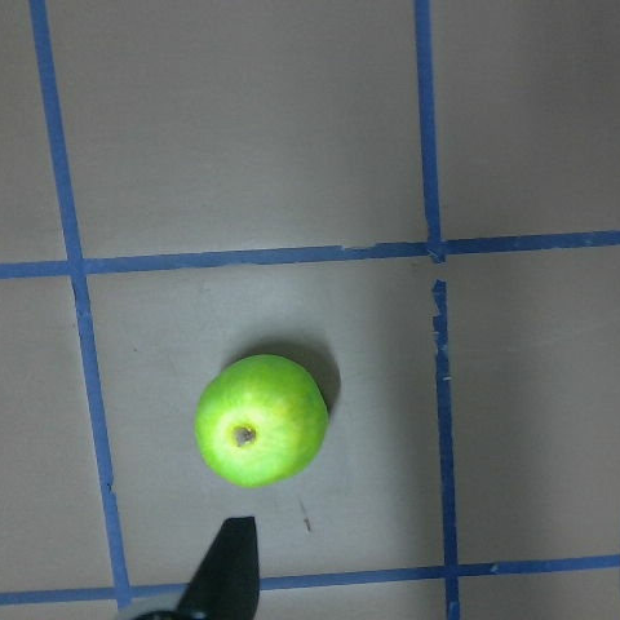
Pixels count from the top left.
The gripper's remaining advance to be level with the green apple is nineteen centimetres.
In the left-right direction, the green apple is displaced from the claw by nine centimetres left.
